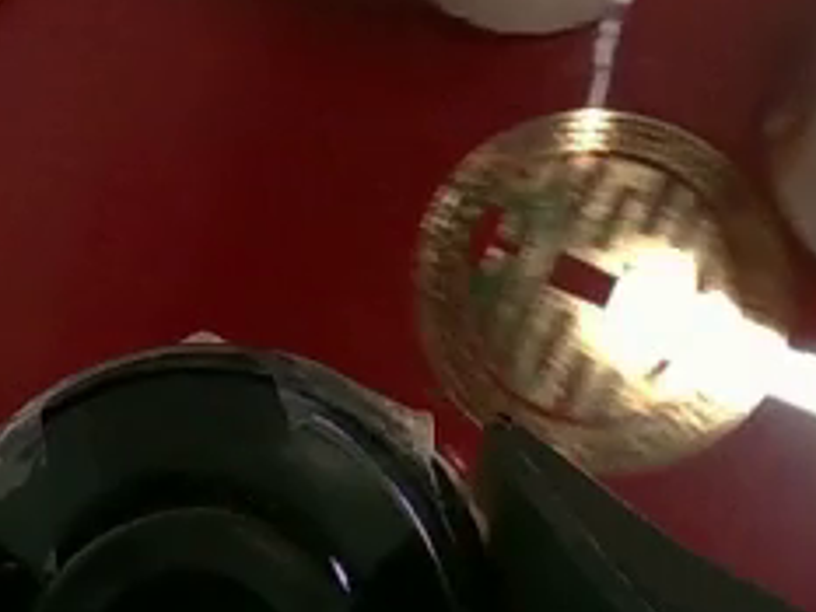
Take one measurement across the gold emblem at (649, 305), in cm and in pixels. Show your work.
Actual size ≈ 7.1 cm
Edge pixels: (428, 209), (771, 359)
Size in the image = √((771 - 428)² + (359 - 209)²) = 374 px
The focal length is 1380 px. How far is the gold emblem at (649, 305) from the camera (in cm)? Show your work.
Depth = focal length · actual size / size in the image = 1380 · 7.1 / 374 = 26.2 cm
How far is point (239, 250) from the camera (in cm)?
27.8
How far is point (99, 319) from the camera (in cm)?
28.1
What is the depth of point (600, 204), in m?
0.27
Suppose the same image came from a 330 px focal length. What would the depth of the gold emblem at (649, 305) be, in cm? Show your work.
Depth = focal length · actual size / size in the image = 330 · 7.1 / 374 = 6.3 cm
